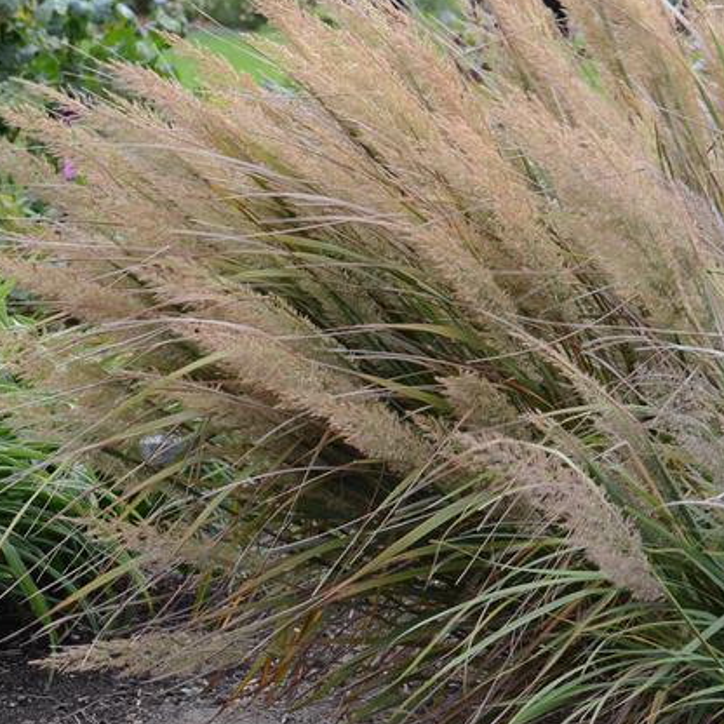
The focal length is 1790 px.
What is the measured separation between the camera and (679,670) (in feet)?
7.16

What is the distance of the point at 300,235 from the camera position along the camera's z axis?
2.52 meters

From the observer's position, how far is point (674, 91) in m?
2.54

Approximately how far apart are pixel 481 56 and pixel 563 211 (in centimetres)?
70

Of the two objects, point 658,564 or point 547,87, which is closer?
point 658,564

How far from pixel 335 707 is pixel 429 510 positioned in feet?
1.54

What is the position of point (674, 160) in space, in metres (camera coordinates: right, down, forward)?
(0.45, -0.29, 2.55)

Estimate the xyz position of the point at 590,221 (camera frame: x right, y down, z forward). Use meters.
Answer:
(0.27, -0.17, 2.13)

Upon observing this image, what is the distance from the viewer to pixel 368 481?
2537mm

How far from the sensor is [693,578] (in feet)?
7.23

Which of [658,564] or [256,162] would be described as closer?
[658,564]

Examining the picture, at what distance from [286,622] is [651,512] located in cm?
55

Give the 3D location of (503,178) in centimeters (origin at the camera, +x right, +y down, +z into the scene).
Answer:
(17, -23, 219)

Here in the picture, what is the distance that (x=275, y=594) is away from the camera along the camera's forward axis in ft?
8.14

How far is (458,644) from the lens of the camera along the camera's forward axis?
7.63 feet

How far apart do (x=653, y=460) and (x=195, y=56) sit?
1.04m

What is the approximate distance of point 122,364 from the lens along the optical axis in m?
2.59

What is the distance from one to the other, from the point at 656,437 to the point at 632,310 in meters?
0.17

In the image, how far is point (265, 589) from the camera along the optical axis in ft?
8.48

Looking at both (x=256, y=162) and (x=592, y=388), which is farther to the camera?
(x=256, y=162)

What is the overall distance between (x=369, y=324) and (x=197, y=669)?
614 millimetres
